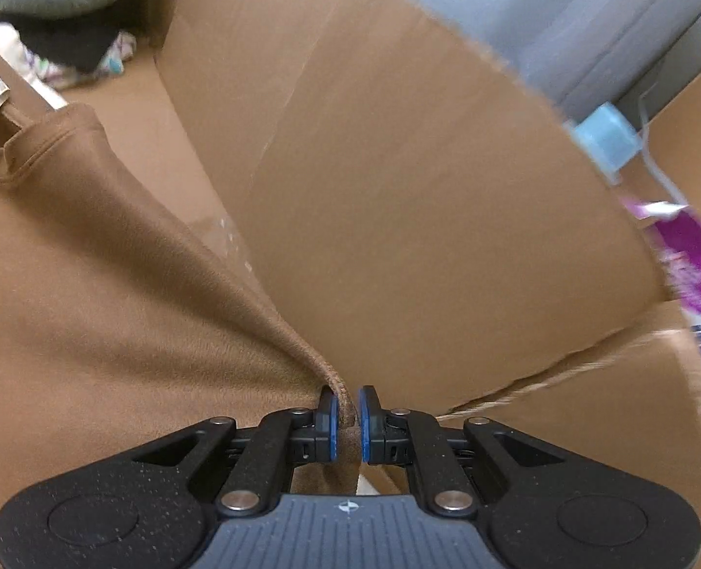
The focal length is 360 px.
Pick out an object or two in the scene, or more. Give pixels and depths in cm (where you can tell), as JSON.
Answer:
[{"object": "brown T-shirt", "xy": [86, 295]}, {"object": "light blue cap", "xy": [607, 138], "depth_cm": 17.1}]

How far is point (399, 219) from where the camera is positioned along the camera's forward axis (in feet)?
0.558

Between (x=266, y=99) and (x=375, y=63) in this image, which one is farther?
(x=266, y=99)

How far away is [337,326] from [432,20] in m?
0.180

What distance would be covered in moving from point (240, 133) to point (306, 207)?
0.335 ft

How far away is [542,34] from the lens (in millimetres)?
162

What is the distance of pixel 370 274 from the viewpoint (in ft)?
0.629

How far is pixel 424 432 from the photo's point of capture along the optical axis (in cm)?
8.2

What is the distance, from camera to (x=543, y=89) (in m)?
0.195

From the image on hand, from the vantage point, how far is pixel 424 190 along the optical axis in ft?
0.514

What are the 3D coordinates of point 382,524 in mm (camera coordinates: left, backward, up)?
(-5, -48, -38)

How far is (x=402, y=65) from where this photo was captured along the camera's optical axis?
0.152m

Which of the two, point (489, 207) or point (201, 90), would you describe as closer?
point (489, 207)

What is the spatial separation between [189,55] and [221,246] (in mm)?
229

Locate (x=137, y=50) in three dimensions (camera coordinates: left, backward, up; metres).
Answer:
(0.286, -0.349, 0.322)

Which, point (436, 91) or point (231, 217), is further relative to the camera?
point (231, 217)

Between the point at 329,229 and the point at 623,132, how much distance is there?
0.199m

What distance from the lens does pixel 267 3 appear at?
0.667 feet
